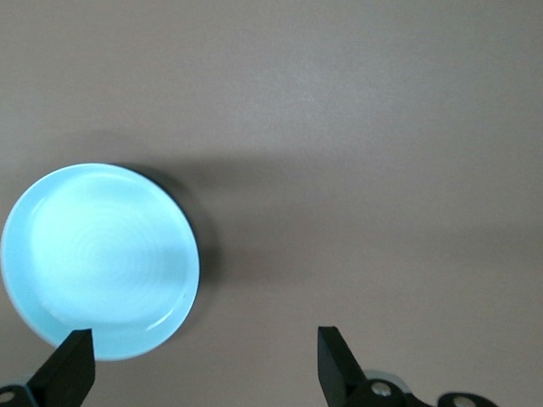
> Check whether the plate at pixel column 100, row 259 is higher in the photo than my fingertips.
yes
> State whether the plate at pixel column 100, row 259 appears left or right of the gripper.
left
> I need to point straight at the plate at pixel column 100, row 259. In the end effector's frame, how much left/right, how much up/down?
left by 11.3 cm; down by 2.5 cm
